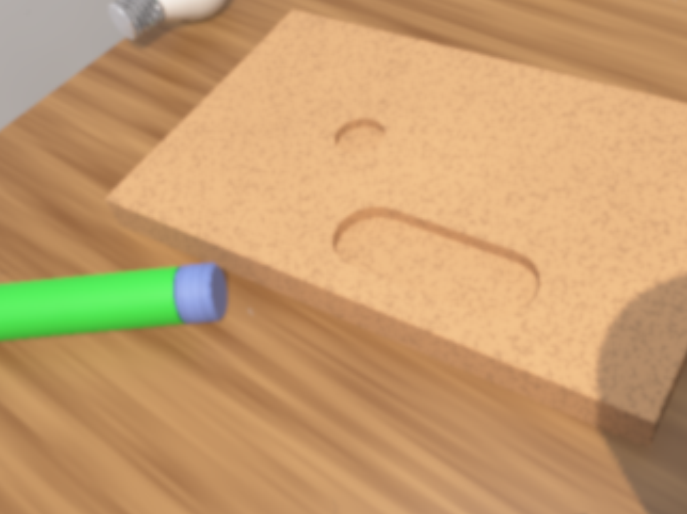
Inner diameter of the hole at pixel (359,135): 2 cm
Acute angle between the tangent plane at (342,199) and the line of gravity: 90°
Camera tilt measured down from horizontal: 49°
